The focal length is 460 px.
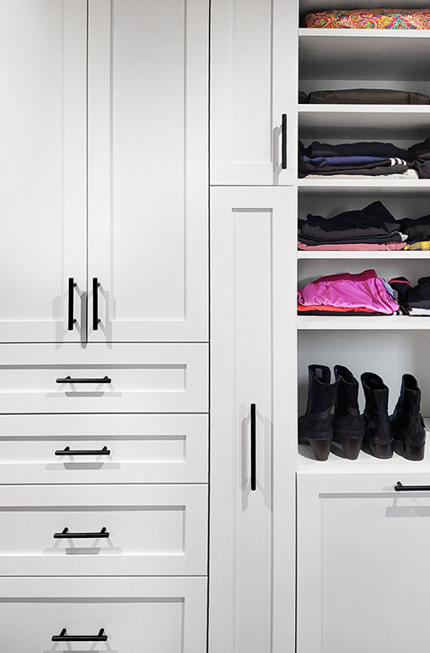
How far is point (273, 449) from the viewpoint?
1.47m

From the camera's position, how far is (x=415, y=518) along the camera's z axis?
1.46m

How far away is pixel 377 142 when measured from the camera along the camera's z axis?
178 centimetres

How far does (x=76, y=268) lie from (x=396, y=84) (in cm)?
145

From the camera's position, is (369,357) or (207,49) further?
(369,357)

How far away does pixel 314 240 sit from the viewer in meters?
1.64

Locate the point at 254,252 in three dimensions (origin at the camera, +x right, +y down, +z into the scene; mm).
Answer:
(123, -235, 1453)

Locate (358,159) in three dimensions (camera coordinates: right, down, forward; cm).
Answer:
(50, -58, 160)

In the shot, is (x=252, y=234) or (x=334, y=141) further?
(x=334, y=141)

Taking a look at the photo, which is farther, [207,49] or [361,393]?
[361,393]

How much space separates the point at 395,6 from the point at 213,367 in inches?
56.2

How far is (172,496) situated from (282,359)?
1.83ft

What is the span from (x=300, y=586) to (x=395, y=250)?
3.82ft

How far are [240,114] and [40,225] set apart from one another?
0.71 m

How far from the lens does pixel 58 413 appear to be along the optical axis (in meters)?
1.46

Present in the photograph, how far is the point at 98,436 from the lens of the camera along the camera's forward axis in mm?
1465

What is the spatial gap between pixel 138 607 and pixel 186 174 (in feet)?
4.51

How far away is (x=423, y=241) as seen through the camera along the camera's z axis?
1.62 meters

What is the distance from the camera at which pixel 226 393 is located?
146 centimetres

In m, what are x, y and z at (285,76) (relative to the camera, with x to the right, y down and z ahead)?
(0.22, -0.78, 1.43)

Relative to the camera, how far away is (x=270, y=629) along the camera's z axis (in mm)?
1461
